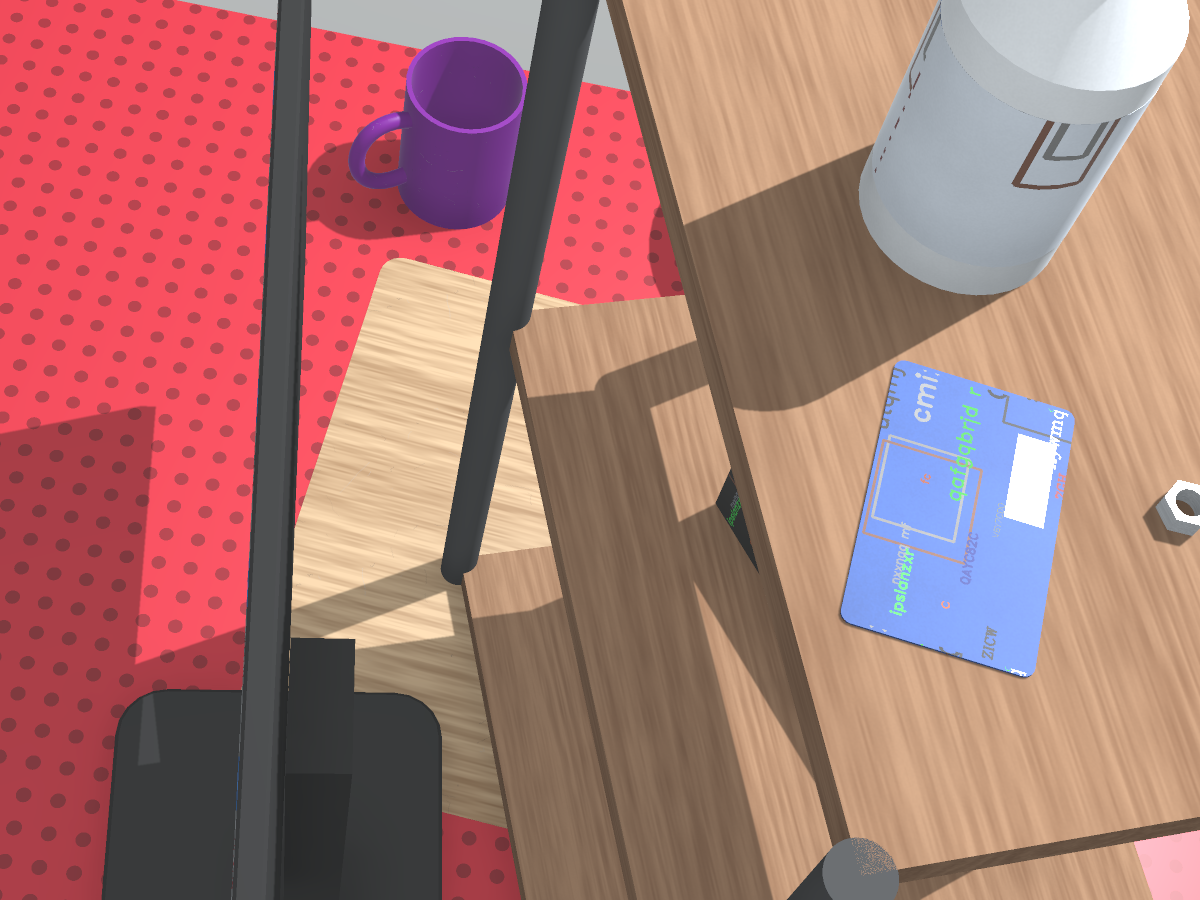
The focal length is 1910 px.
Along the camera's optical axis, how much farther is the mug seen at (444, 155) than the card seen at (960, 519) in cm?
About 59.6 centimeters.
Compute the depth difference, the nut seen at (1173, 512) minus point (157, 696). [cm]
About -47.4 centimeters.
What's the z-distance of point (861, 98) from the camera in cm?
About 59.3 centimeters.
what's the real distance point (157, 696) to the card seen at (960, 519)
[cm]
About 59.3 centimeters.
